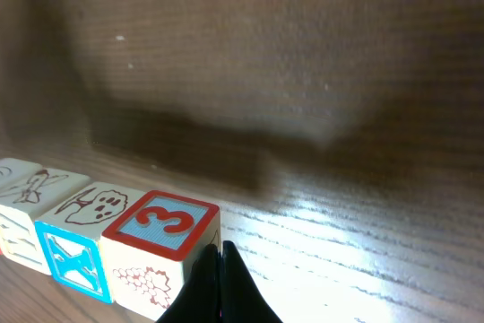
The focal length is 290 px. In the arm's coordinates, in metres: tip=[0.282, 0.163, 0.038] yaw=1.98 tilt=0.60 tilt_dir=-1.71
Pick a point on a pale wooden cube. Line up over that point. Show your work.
Pale wooden cube: at (155, 239)
Where the gripper would land: (264, 223)
Offset right in the image ≈ -0.014 m
Offset up in the image ≈ 0.010 m, after correcting for the viewing angle (in raw pixels, the point is below the landing spot)
Image right, in the arm's axes = (cos(yaw), sin(yaw)) = (cos(1.98), sin(1.98)) = (-0.398, 0.917)
Image up, in the arm's axes = (-sin(yaw), cos(yaw)) = (-0.917, -0.398)
Move = offset right · image right + offset up · image up = -0.014 · (-0.398, 0.917) + 0.010 · (-0.917, -0.398) = (-0.004, -0.017) m
Goal = tip + move = (0.282, 0.163) + (-0.004, -0.017) = (0.278, 0.146) m
Distance to move = √((-0.004)² + (-0.017)²) = 0.017 m
Lined up before moving (within 0.02 m)? 0.017 < 0.02, so yes
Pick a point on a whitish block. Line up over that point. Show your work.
Whitish block: at (21, 202)
Where the gripper would land: (264, 223)
Offset right in the image ≈ -0.075 m
Offset up in the image ≈ 0.015 m
Image right, in the arm's axes = (cos(yaw), sin(yaw)) = (cos(1.98), sin(1.98)) = (-0.398, 0.917)
Image up, in the arm's axes = (-sin(yaw), cos(yaw)) = (-0.917, -0.398)
Move = offset right · image right + offset up · image up = -0.075 · (-0.398, 0.917) + 0.015 · (-0.917, -0.398) = (0.016, -0.075) m
Goal = tip + move = (0.282, 0.163) + (0.016, -0.075) = (0.298, 0.088) m
Distance to move = √(0.016² + (-0.075)²) = 0.077 m
Lined up before moving (within 0.02 m)? 0.077 ≥ 0.02, so no
